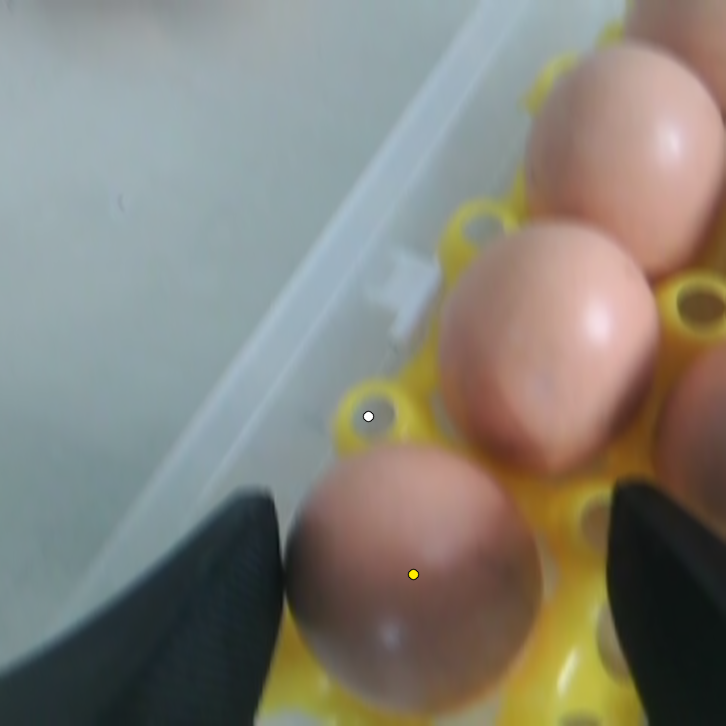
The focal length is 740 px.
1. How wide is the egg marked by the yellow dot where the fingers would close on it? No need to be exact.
Width-wise, the egg marked by the yellow dot comes in at 41 millimeters.
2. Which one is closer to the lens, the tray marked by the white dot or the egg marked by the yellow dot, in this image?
Of the tray marked by the white dot and the egg marked by the yellow dot, nearest the camera position is the egg.
